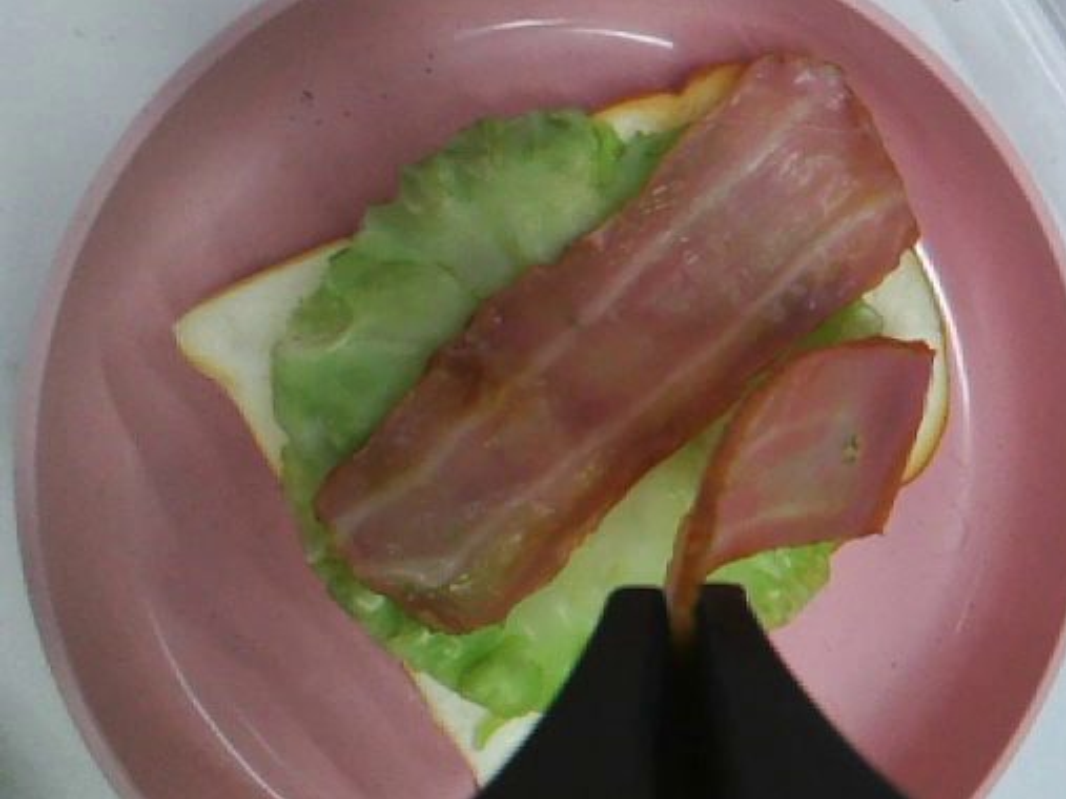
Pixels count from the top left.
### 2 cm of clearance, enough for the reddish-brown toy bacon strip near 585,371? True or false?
False

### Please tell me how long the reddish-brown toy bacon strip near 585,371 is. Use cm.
around 13.2 cm

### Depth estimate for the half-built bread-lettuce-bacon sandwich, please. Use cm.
Depth: 18.7 cm.

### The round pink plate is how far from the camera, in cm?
Around 20.0 cm.

